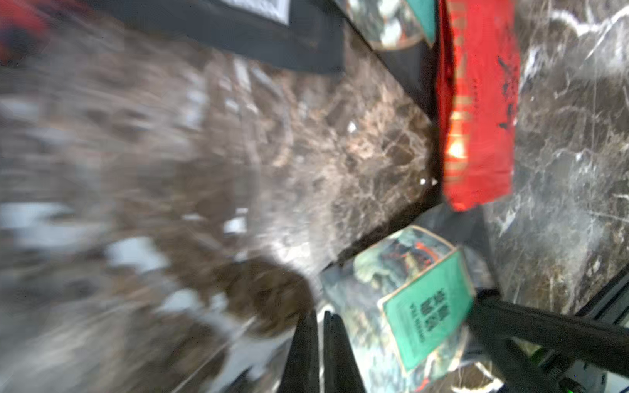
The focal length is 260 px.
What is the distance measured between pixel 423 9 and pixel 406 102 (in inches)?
1.35

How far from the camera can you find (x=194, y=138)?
0.080 m

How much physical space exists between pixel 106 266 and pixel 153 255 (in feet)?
0.036

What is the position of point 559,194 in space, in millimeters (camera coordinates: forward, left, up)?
(180, -179, 2)

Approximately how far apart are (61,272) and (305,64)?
8.9 centimetres

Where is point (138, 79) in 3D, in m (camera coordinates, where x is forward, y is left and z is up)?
(0.072, 0.048, 0.030)

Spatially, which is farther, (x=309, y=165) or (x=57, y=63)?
(x=309, y=165)

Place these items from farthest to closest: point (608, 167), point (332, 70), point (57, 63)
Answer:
1. point (608, 167)
2. point (332, 70)
3. point (57, 63)

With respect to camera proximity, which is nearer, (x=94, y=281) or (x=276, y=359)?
(x=94, y=281)

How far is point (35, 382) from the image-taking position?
0.074 metres

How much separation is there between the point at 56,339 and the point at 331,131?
0.098 m

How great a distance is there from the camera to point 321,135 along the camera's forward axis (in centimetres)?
9.6

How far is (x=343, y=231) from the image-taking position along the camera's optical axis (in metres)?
0.107

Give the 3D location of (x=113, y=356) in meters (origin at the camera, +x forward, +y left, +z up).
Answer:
(0.081, 0.058, -0.043)

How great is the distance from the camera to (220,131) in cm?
8.2

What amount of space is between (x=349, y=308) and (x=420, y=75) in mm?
96

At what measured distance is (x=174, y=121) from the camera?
0.077 meters

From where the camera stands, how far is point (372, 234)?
4.47 inches

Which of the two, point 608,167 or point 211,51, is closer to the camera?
point 211,51

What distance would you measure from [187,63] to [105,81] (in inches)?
0.81

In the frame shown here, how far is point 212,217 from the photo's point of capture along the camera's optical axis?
86 millimetres

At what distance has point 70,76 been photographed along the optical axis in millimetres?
66

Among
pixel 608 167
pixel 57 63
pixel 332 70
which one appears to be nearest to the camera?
pixel 57 63
